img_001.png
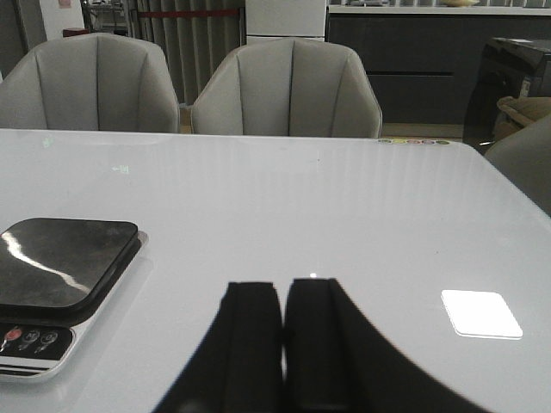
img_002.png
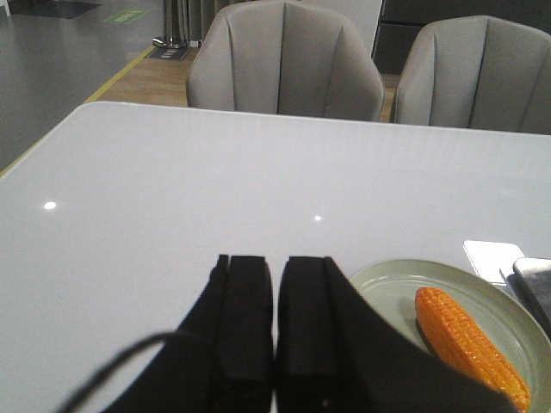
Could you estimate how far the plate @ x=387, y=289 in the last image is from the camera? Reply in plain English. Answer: Close to 460 millimetres.
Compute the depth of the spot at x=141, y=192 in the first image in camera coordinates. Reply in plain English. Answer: It's roughly 630 millimetres from the lens.
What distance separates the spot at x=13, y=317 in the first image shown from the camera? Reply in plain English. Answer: I'd say 341 millimetres.
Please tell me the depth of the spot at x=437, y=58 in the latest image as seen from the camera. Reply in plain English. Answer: 1105 millimetres, roughly.
